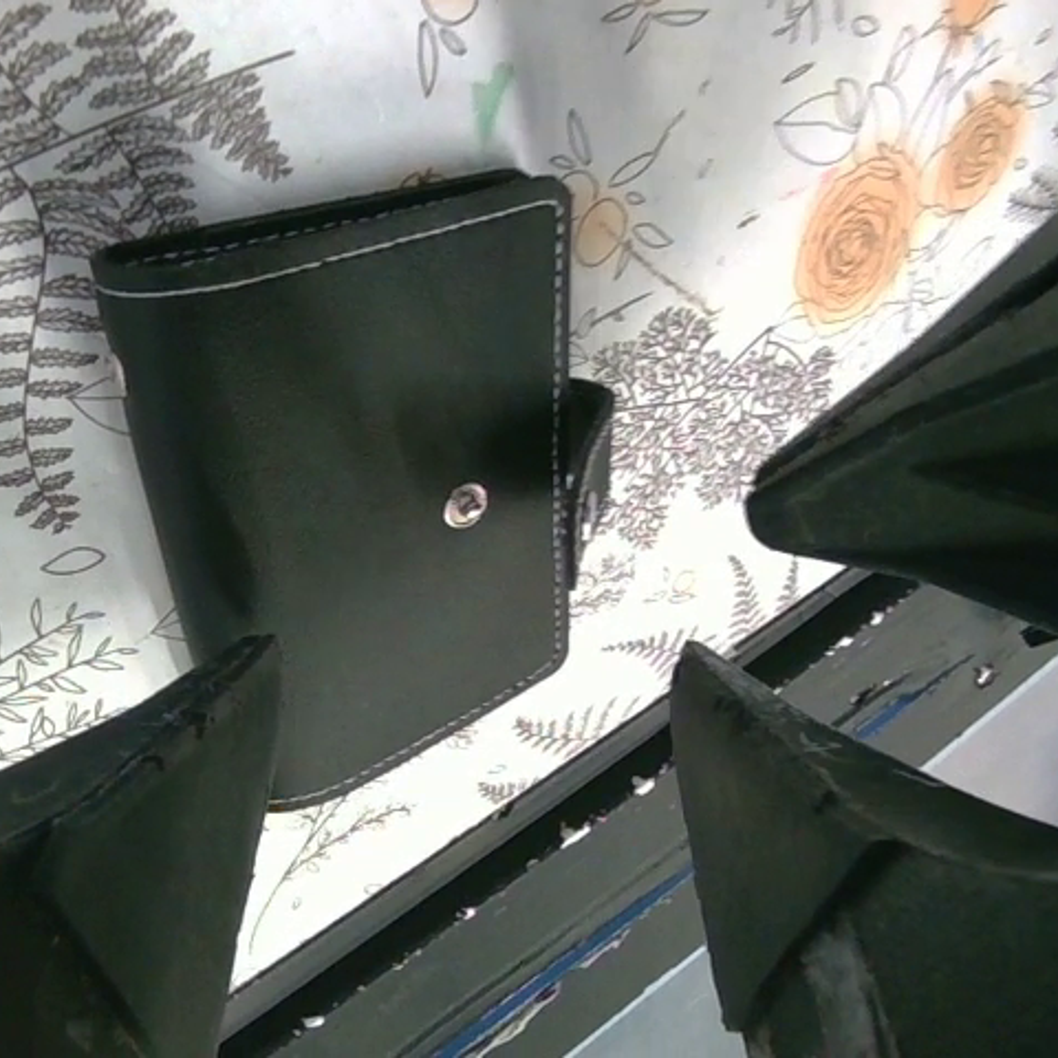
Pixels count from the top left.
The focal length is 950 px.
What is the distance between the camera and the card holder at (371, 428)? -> 15.0 cm.
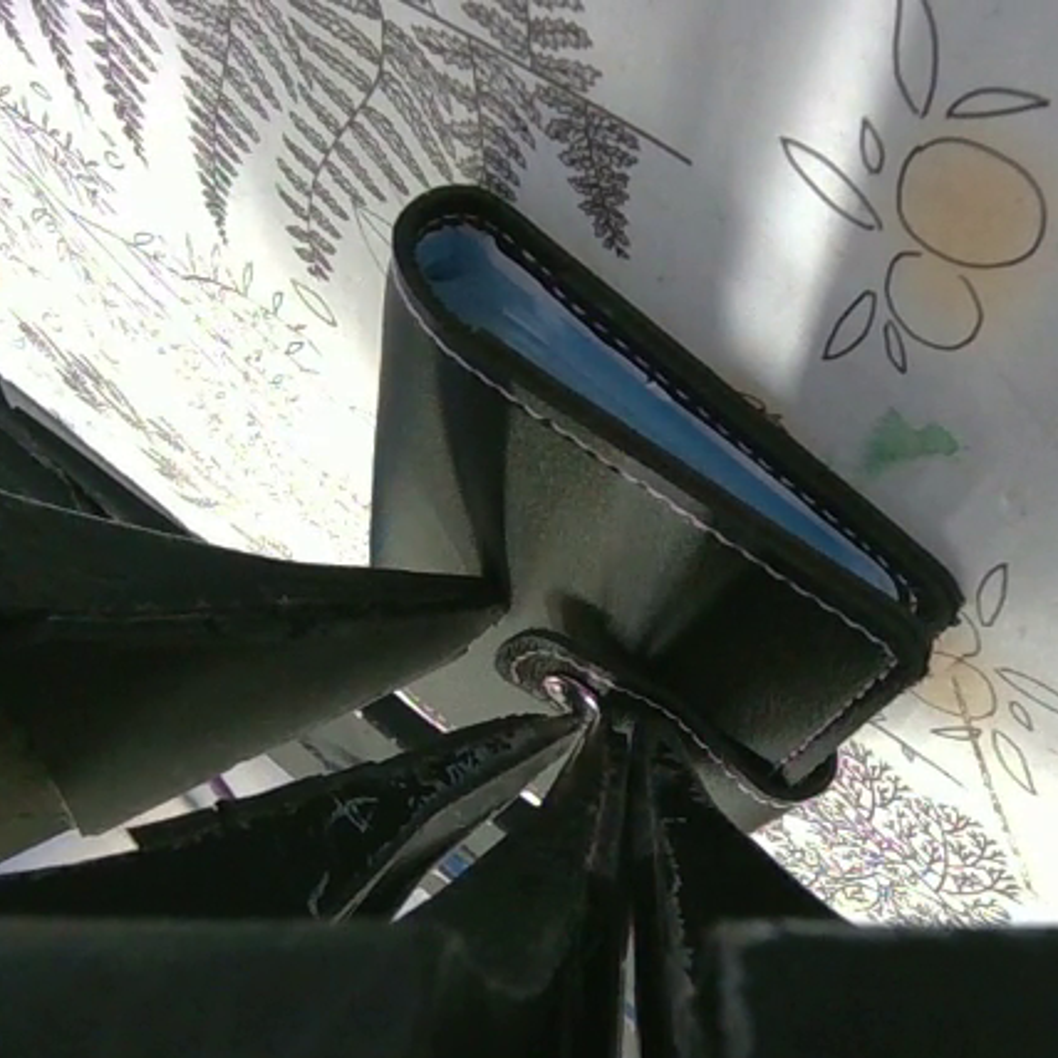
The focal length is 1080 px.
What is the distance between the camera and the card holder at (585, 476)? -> 11.9 cm.
